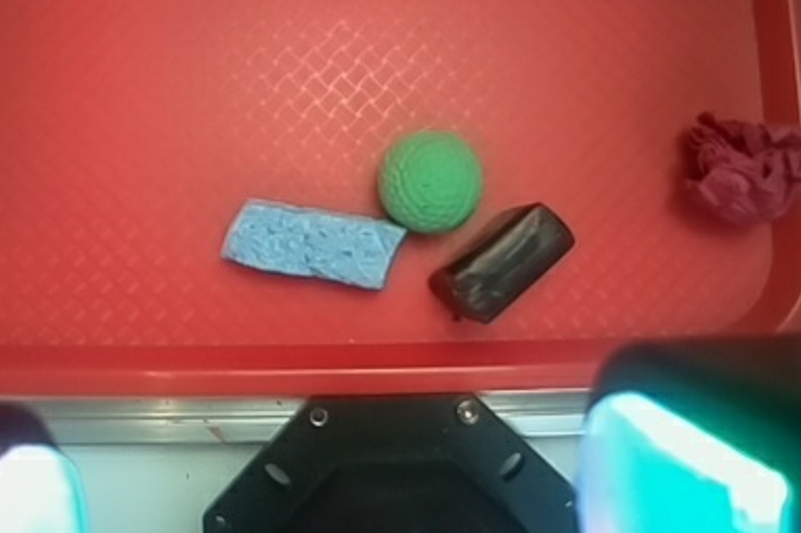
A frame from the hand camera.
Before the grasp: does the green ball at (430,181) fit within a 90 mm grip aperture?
yes
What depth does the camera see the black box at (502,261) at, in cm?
24.8 cm
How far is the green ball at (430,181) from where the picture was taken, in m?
0.268 m
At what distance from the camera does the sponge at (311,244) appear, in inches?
10.8 in
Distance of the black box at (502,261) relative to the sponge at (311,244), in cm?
7.5 cm
